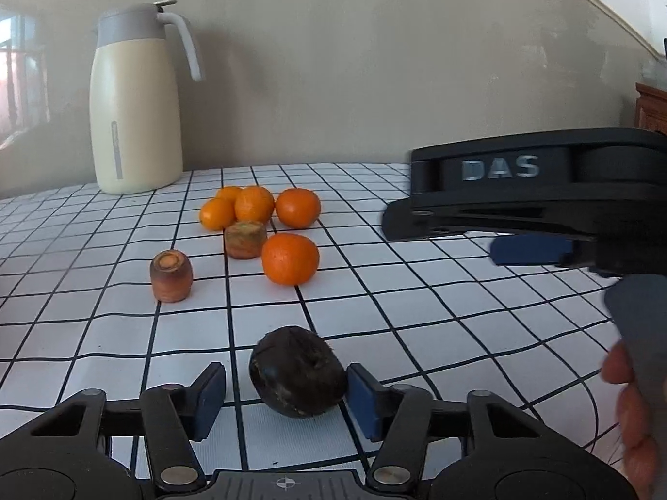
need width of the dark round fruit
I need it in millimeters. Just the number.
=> 34
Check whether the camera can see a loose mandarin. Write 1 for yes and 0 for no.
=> 1
